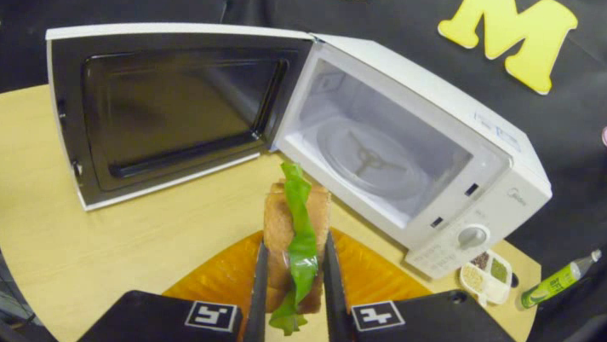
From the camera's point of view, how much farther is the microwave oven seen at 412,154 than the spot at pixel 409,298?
54.2 centimeters

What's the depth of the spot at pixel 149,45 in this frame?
19.7 centimeters

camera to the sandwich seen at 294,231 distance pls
13.3 centimeters

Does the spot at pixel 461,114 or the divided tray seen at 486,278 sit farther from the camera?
the divided tray seen at 486,278

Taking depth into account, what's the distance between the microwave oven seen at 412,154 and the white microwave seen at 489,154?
34.3 centimeters

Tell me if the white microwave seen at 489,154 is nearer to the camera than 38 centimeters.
yes

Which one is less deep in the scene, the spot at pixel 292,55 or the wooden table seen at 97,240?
the wooden table seen at 97,240

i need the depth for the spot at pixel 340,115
64.3 centimeters

